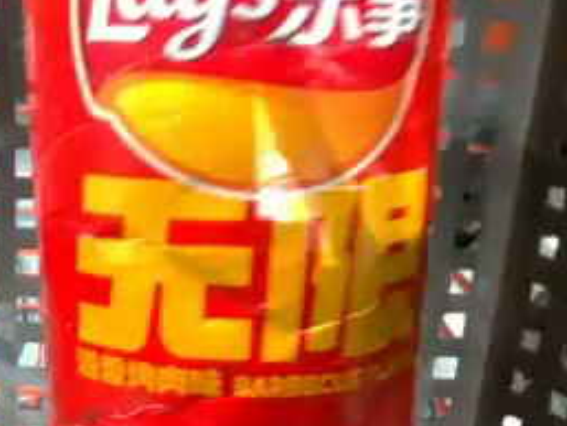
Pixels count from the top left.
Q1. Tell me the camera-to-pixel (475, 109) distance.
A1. 16.5 centimeters.

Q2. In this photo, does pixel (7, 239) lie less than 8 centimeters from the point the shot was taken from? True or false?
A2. False.

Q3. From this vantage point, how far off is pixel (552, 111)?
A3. 16.2 centimeters.

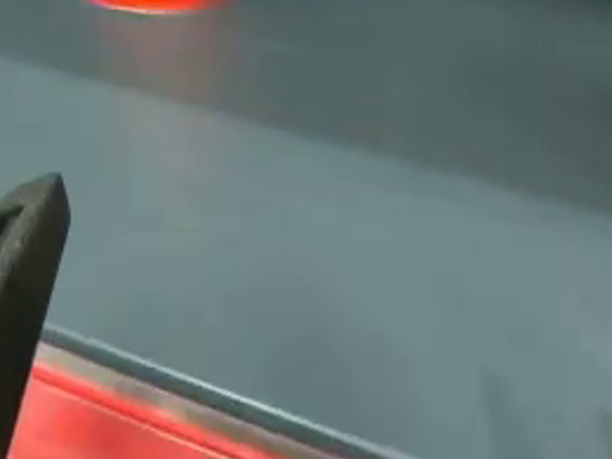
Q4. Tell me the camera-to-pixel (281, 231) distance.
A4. 27.3 centimeters.

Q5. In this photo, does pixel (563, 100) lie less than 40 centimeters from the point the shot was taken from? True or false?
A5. True.

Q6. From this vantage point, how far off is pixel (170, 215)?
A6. 27.6 centimeters.

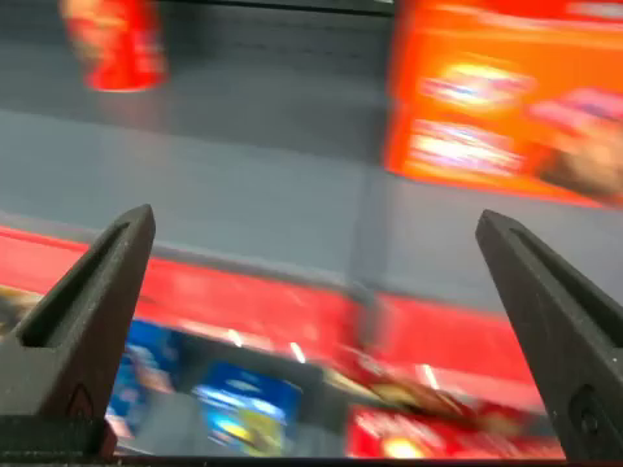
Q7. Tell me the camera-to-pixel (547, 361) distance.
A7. 9.7 centimeters.

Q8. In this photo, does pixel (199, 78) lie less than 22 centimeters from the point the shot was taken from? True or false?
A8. False.

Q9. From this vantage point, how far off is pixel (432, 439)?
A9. 46.3 centimeters.

